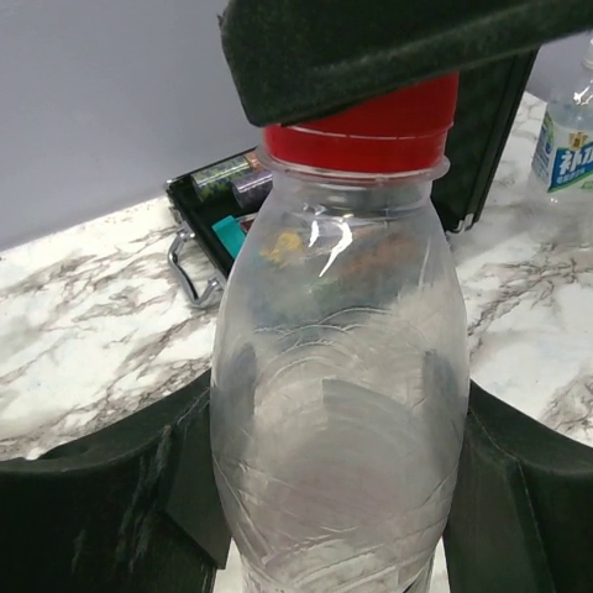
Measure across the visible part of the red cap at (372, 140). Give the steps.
Actual span ≈ 2.5 cm
Endpoints: (294, 163), (452, 117)
Apparent span = sqrt((452 - 294)^2 + (163 - 117)^2) = 165 px
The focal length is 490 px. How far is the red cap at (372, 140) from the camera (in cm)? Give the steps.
Depth = focal length * actual span / apparent span = 490 * 2.5 / 165 = 7.4 cm
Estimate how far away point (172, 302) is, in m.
0.50
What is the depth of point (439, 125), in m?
0.07
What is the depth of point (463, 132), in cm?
45.4
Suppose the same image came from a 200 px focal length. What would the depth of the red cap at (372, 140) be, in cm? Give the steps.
Depth = focal length * actual span / apparent span = 200 * 2.5 / 165 = 3.0 cm
